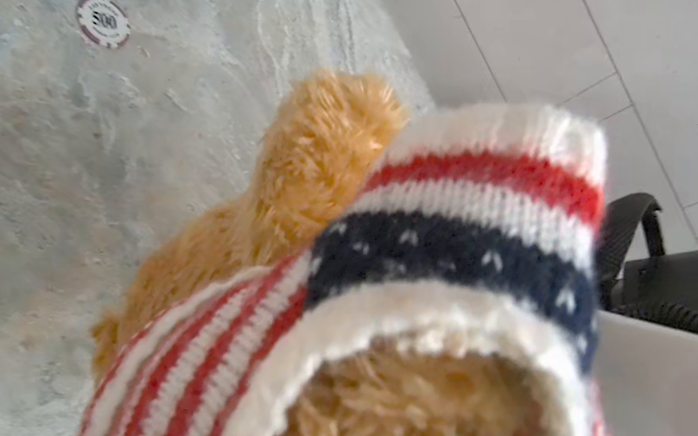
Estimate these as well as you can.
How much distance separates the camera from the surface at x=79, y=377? 0.363 meters
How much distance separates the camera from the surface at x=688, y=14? 0.628 meters
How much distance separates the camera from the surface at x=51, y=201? 0.391 meters
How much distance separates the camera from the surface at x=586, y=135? 0.108 meters
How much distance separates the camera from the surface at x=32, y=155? 0.395 meters
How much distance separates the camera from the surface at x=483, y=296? 0.085 meters
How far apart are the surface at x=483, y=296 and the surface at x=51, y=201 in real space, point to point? 0.381 meters
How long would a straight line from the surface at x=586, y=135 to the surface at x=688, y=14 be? 0.621 meters
